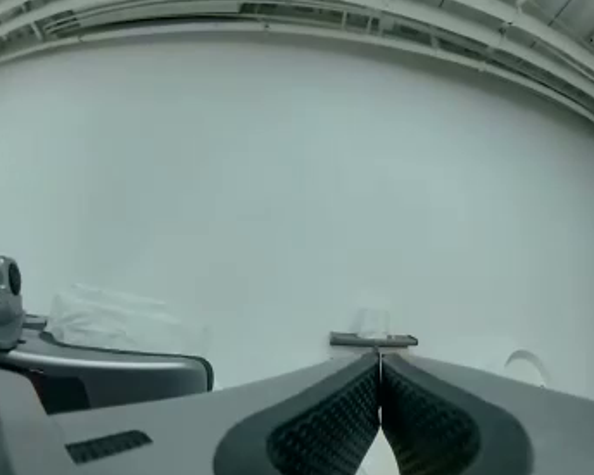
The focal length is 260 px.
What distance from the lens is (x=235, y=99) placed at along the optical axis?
1.218m

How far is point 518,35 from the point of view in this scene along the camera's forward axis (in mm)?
861

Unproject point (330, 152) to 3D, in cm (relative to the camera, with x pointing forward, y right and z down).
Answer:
(110.1, 13.6, -36.9)

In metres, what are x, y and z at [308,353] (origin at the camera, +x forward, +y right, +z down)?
(0.898, 0.025, 0.407)

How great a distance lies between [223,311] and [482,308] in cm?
101.8

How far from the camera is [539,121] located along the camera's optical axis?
1112mm

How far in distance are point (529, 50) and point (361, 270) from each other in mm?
1511

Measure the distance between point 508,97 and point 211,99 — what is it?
1782mm

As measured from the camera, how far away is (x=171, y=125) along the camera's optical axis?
1197mm

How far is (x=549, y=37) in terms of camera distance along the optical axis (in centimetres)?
69.7

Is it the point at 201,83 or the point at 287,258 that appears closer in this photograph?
the point at 287,258

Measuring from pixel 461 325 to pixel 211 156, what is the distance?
49.72 inches

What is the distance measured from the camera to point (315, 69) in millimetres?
1250

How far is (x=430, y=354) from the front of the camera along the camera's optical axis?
851mm

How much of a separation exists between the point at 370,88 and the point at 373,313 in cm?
110.5

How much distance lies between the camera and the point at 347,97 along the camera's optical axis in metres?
1.187

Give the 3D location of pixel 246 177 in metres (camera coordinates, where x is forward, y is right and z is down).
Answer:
(1.094, -0.215, -0.246)

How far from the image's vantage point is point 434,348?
854mm

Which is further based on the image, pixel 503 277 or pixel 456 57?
pixel 456 57

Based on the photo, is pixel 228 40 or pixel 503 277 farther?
pixel 228 40

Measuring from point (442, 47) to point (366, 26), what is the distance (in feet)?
1.490
